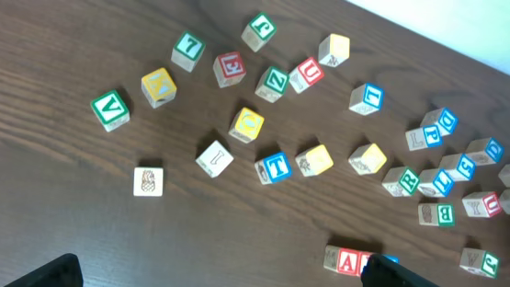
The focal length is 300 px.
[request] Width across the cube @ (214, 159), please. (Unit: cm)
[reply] 3.4
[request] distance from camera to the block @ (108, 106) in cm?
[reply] 32.2
